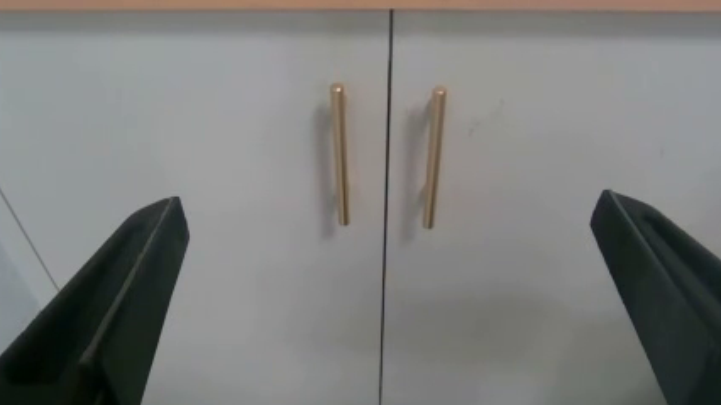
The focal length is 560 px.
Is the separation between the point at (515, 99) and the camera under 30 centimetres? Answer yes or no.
No.
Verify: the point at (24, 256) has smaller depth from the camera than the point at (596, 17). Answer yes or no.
No.
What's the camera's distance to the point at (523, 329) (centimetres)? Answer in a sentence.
I'd say 61.3 centimetres.
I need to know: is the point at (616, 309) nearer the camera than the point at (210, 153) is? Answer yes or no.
No.
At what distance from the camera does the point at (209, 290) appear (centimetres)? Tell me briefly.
Close to 60.1 centimetres.
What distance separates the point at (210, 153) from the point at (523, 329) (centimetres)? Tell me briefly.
Just about 38.7 centimetres.
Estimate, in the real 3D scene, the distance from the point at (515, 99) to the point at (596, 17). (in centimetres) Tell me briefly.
roughly 7.8 centimetres
